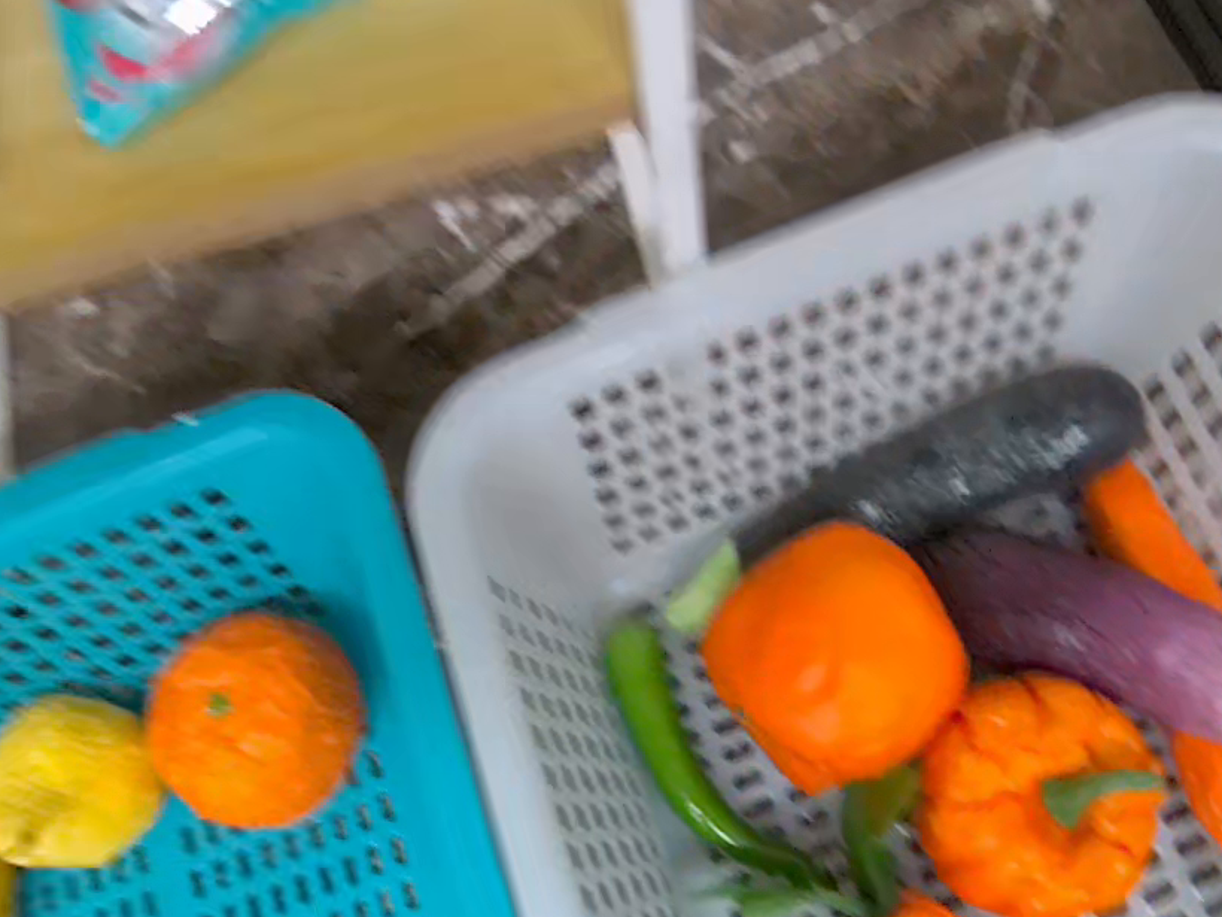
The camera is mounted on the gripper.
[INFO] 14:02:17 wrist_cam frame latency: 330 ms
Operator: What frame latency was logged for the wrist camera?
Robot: The logged frame latency was 330 ms.
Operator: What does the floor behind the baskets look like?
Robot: It is a brown, stone-like floor with pale streaks across it.
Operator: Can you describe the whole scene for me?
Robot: Two plastic baskets with holes in them sit side by side, one turquoise and one white. The turquoise one holds a yellow fruit and an orange one, while the white one holds orange, green, purple and dark vegetables. A yellowish surface with a shiny teal packet on it is at the top left.
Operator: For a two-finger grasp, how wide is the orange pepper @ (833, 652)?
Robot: About 6.6 centimetres
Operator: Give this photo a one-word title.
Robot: Produce
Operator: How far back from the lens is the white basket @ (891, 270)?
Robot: About 28.6 centimetres
